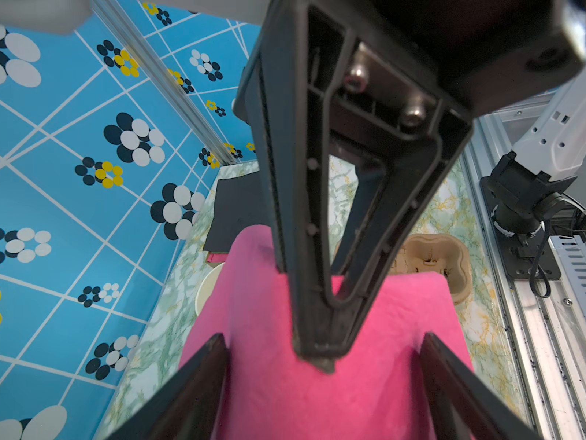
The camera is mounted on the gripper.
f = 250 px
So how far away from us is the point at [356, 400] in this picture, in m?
0.079 metres.
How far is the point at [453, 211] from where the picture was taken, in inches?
17.9 inches.
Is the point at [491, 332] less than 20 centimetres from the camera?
No.
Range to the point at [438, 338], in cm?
8.6 centimetres.
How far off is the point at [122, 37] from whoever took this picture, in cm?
60.3 centimetres.
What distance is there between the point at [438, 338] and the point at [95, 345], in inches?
26.8 inches.
